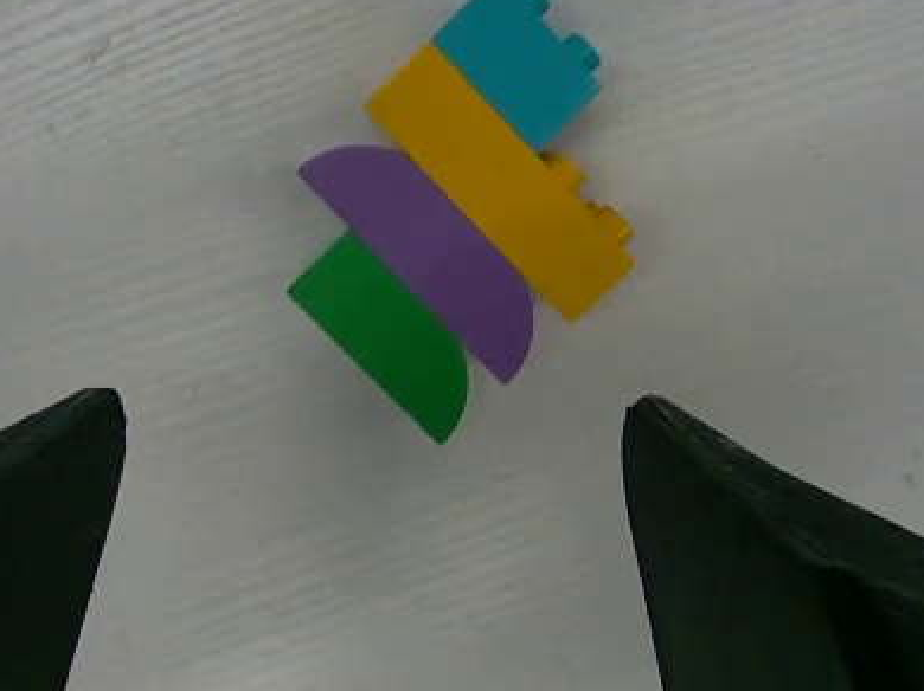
Input: In a mirrored copy of the camera image, which side of the purple rounded brick located at <392, 204> would the teal lego located at <534, 74> appear on: right or left?
A: right
B: left
Output: B
Input: Coming at the purple rounded brick located at <392, 204> from the side opposite the teal lego located at <534, 74>: is that the left or right in the camera image?
A: left
B: right
Output: A
